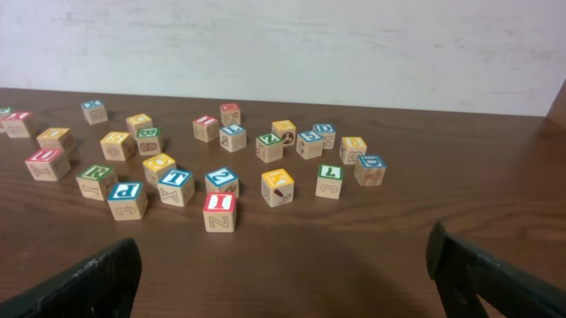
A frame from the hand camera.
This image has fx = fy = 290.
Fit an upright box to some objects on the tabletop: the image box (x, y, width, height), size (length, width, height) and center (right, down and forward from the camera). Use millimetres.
wooden alphabet block: [203, 193, 33, 39]; [32, 27, 31]; [-65, 59, 305] mm

